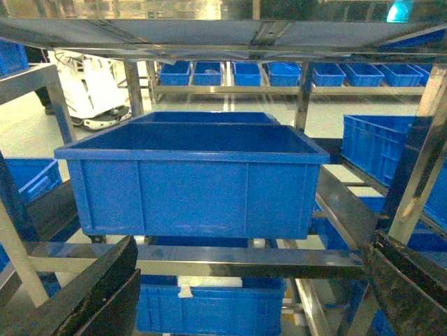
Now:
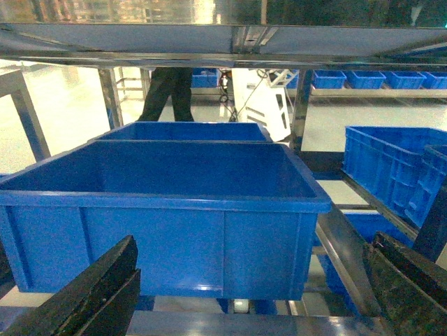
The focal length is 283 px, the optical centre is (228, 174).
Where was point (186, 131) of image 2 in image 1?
[201, 118]
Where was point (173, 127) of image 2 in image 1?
[189, 114]
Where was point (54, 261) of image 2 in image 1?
[113, 206]
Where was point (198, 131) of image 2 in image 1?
[211, 117]
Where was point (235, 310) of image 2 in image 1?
[254, 246]
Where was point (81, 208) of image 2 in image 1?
[137, 161]
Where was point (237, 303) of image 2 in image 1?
[255, 242]
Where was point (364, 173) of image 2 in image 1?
[359, 154]
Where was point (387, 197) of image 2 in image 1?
[379, 172]
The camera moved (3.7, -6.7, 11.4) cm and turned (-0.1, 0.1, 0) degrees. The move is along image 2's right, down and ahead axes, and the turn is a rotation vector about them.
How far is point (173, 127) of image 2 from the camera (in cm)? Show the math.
Match in image 1: (189, 114)
Lens distortion: small
Without the rotation = (189, 114) rotated by (0.1, -0.1, 0) degrees = (188, 113)
Shift in x = 188 - 173 = 15 px
Pixels from centre = 188 - 228 = -40 px
Depth = (focal length * move right - pixels from centre * move ahead) / shift = (283 * 3.7 - (-40) * 11.4) / 15 = (1047.1 - (-456)) / 15 = 1503.1 / 15 = 100.2 cm
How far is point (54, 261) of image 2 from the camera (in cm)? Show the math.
Match in image 1: (113, 206)
Lens distortion: small
Without the rotation = (113, 206) rotated by (0.1, -0.1, 0) degrees = (112, 206)
Shift in x = 112 - 54 = 58 px
Pixels from centre = 112 - 228 = -116 px
Depth = (focal length * move right - pixels from centre * move ahead) / shift = (283 * 3.7 - (-116) * 11.4) / 58 = (1047.1 - (-1322.4)) / 58 = 2369.5 / 58 = 40.9 cm
